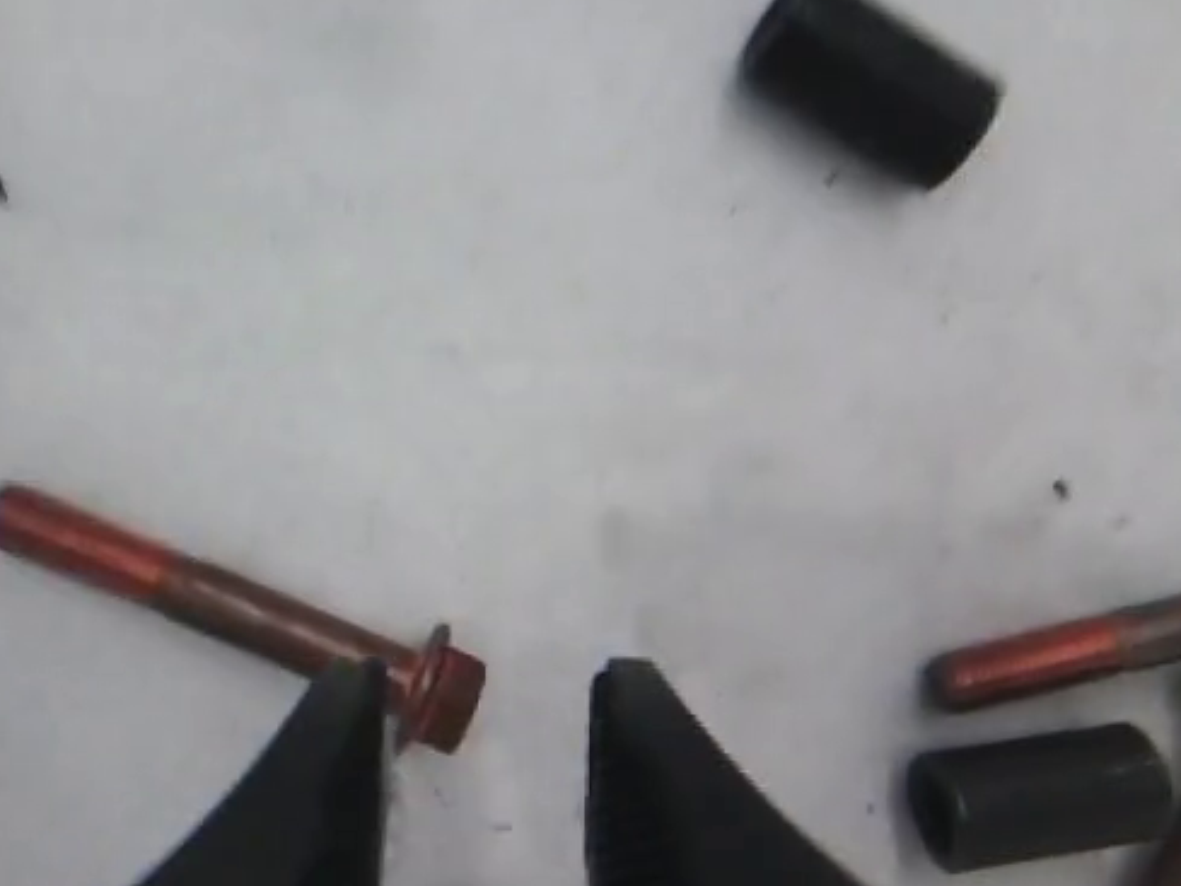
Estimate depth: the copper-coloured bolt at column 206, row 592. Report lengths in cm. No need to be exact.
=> 17 cm
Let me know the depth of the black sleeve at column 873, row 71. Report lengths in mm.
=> 165 mm
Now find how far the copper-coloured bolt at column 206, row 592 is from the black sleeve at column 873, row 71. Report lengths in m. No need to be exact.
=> 0.12 m
